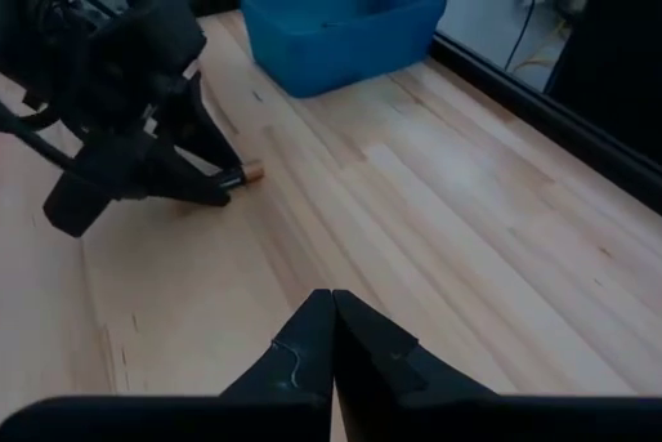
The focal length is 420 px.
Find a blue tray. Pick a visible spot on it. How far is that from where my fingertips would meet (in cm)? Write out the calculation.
Where the fingertips would meet: at (332, 306), depth ≈ 10.9 cm
Blue tray: at (326, 43), depth ≈ 38.2 cm
Forward = object depth − fingertip depth = 38.2 − 10.9 = 27.3 cm
Right of the fingertips ≈ 2.2 cm
Down from the fingertips ≈ -19.4 cm
Straight-line distance = √(forward² + right² + down²) = √(27.3² + 2.2² + (-19.4)²) = 33.6 cm
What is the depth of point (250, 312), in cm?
26.0
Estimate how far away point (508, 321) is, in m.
0.252
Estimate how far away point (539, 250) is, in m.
0.285
